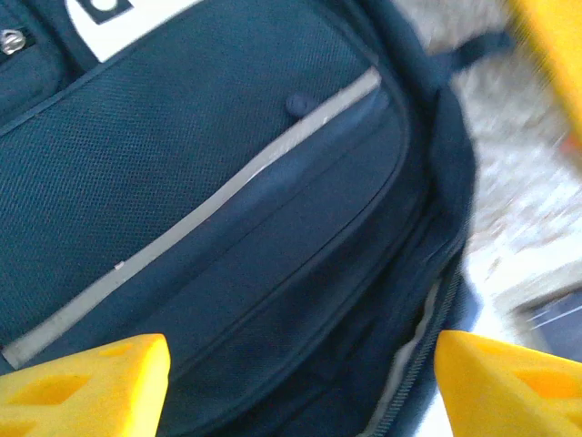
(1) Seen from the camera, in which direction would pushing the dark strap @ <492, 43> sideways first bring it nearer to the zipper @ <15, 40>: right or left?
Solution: left
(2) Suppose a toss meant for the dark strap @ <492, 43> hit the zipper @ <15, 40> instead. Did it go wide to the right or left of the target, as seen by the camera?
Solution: left
